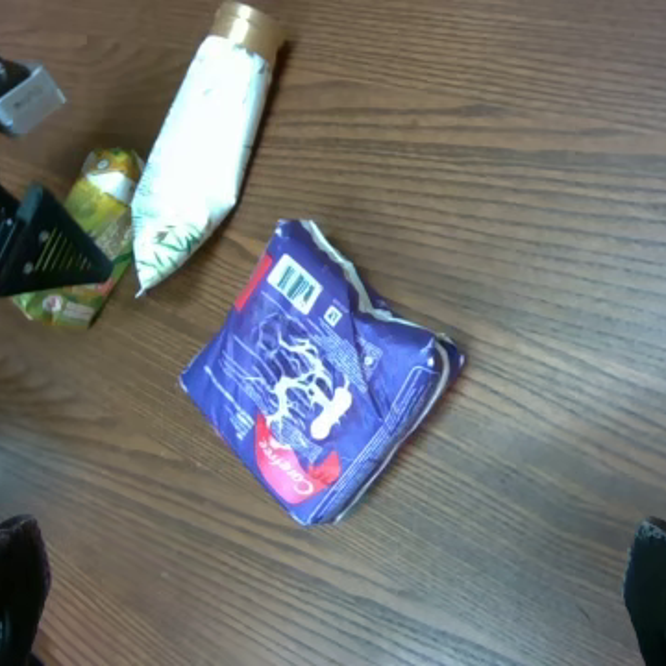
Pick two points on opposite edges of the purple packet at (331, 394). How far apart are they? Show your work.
Physical size ~ 12.1 cm
Edges: (232, 309), (395, 449)
Size in pixels = sqrt((395 - 232)**2 + (449 - 309)**2) = 215 px
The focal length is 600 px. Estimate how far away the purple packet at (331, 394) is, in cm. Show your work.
Depth = focal length * physical size / size in pixels = 600 * 12.1 / 215 = 33.8 cm
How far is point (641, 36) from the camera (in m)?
0.322
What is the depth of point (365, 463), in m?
0.312
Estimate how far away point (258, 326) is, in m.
0.339
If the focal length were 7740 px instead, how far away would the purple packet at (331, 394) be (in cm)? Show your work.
Depth = focal length * physical size / size in pixels = 7740 * 12.1 / 215 = 435.6 cm
